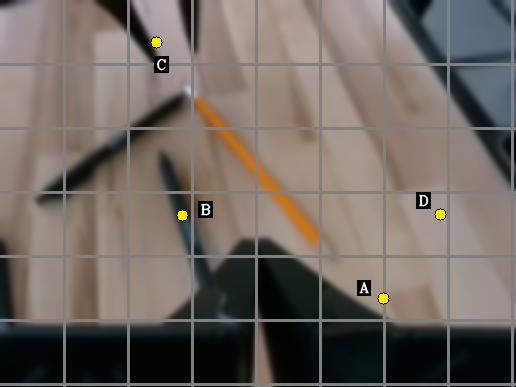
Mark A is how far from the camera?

0.231 m

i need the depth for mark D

0.267 m

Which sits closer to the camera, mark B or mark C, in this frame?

Mark B

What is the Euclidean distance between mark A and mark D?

0.083 m

